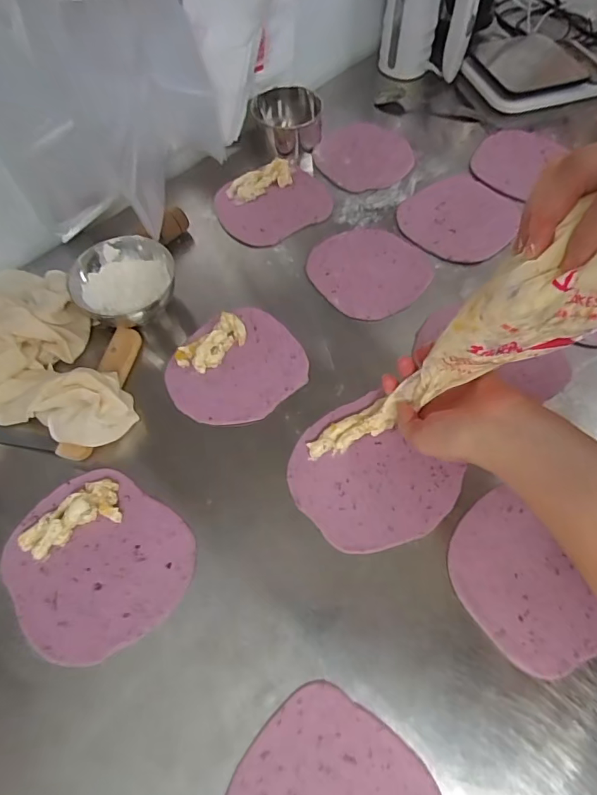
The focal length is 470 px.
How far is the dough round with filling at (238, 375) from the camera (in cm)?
48.8
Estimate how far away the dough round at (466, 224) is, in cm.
59.7
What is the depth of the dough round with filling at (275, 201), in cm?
60.4
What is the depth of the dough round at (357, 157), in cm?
65.8
